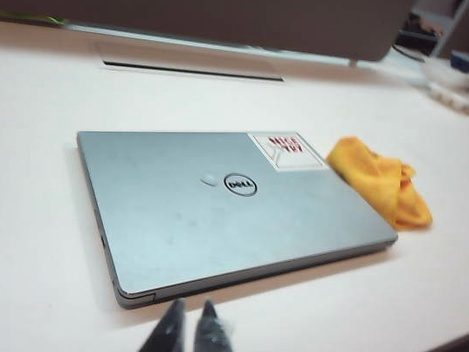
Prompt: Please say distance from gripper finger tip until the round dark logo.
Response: My estimate: 36.2 centimetres.

